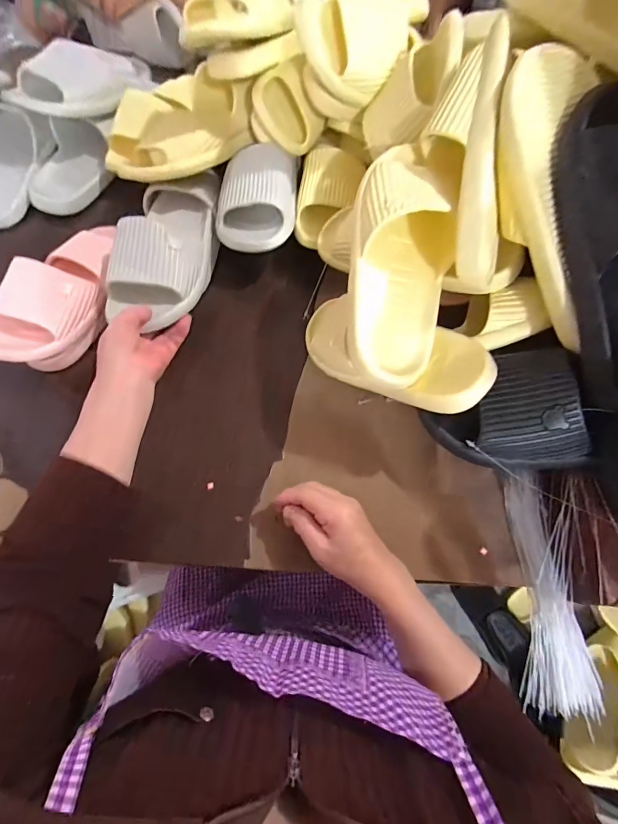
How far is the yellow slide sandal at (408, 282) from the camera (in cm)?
37.5
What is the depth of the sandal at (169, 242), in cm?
52.0
